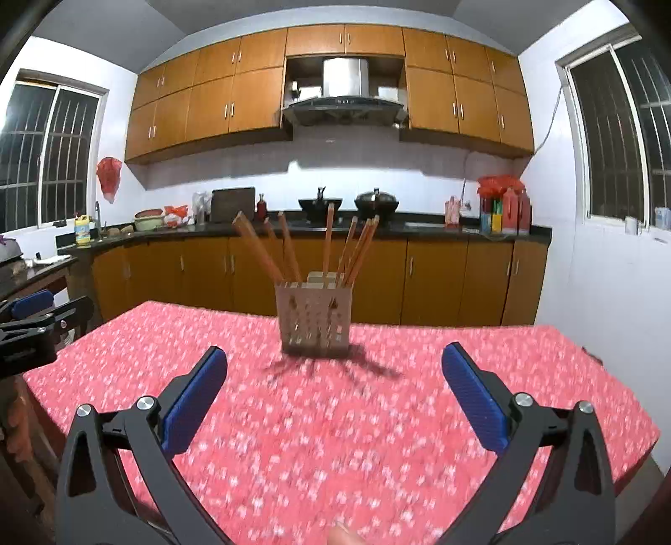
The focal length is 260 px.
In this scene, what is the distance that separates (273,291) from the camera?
166.0cm

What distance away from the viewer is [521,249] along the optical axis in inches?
58.24

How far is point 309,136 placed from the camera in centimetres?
193.7

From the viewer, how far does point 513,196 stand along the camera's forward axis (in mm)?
1573

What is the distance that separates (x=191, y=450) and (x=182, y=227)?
2059 mm

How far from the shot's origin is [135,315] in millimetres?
561

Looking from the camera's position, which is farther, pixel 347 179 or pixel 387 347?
pixel 347 179

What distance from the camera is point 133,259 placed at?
1483mm

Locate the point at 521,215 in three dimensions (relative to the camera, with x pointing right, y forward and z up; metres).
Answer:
(1.468, 1.620, 0.451)

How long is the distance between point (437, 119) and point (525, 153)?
0.88 metres

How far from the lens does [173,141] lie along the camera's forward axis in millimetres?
1635

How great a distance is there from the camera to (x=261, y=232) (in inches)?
62.07

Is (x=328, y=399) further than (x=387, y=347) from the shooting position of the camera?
No

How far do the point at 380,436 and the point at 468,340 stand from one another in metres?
0.35

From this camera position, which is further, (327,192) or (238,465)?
(327,192)

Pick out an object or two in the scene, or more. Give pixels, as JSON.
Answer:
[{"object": "table", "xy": [587, 377]}]

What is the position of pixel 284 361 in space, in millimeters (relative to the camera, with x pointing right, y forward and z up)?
(-92, 445, -162)

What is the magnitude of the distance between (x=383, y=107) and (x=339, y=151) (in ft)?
1.92
